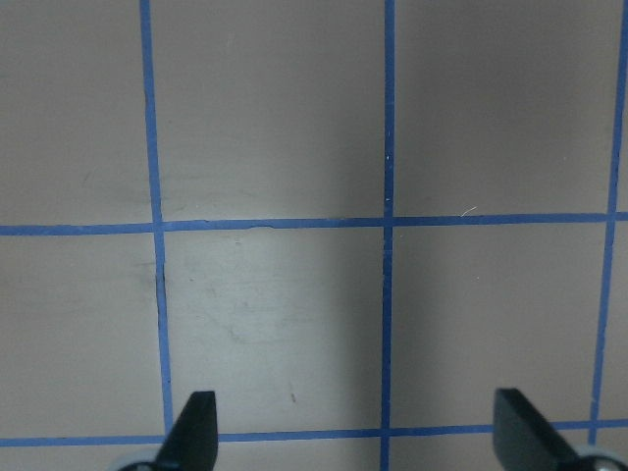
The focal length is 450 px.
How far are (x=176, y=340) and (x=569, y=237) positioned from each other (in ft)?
1.433

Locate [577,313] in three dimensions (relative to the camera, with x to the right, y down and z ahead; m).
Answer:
(0.285, 0.087, 0.498)

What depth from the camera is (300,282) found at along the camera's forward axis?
48.4 centimetres

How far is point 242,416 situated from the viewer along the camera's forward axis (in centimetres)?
50.2

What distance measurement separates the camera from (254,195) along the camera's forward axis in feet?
1.542

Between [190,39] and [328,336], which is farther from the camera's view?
[328,336]

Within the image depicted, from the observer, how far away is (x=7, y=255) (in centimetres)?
47.0

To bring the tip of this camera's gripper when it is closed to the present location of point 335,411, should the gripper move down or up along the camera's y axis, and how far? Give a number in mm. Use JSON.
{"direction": "down", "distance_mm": 138}

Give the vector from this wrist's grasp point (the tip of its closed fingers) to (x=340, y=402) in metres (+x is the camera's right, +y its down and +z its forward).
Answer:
(0.012, 0.128, 0.343)

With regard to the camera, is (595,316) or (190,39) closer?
(190,39)

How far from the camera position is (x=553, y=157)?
474 mm

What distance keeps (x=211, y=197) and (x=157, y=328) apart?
0.500 feet

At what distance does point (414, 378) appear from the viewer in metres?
0.502

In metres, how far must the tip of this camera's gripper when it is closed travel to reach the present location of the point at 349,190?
0.329

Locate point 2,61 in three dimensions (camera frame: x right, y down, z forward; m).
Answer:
(-0.311, -0.171, 0.444)

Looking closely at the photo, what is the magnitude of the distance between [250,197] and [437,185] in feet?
0.639

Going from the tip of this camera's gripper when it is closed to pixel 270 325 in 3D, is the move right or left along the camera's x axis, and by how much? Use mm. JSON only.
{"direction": "left", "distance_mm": 64}

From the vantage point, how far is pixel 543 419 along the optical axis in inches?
4.87

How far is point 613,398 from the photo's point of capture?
1.683ft

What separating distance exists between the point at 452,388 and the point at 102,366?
0.384 metres

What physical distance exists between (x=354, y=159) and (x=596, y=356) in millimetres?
349

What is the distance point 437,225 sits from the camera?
480 mm

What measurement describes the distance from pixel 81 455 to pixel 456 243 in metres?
0.473

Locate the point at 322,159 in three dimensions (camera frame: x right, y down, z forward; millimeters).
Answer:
(4, -78, 467)
